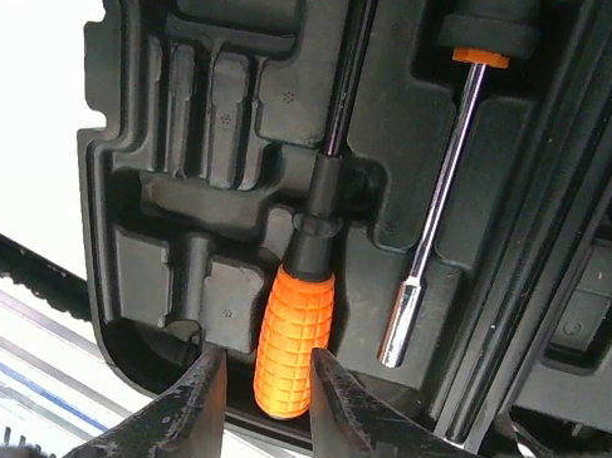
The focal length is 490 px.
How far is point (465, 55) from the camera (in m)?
0.133
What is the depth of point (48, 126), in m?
0.207
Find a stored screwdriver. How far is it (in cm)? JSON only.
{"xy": [488, 30], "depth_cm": 12.5}
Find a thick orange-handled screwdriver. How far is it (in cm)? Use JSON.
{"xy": [298, 318], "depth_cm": 17.6}
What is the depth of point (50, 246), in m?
0.233
